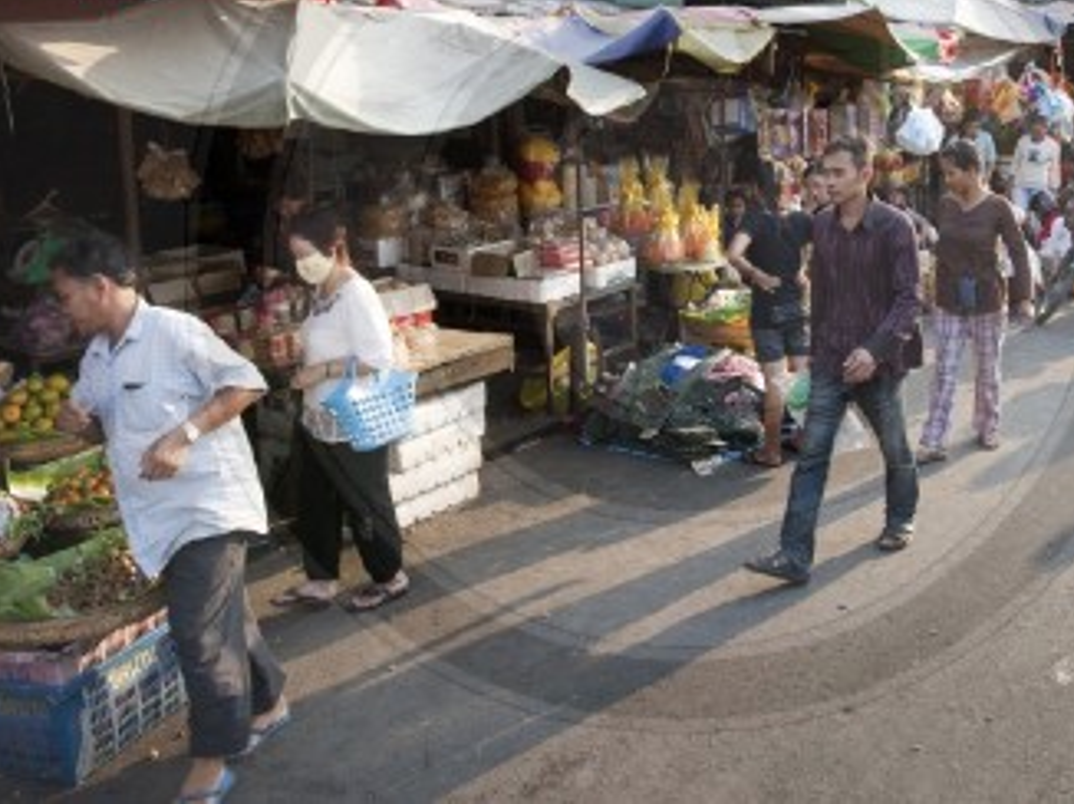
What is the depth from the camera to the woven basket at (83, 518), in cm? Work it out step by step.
Edges: (46, 524), (118, 515)
Actual span across the view ≈ 28.7 cm
Apparent span = √((118 - 46)² + (524 - 515)²) = 73 px
Focal length ≈ 1120 px
Depth = focal length · actual span / apparent span = 1120 · 28.7 / 73 = 440.3 cm
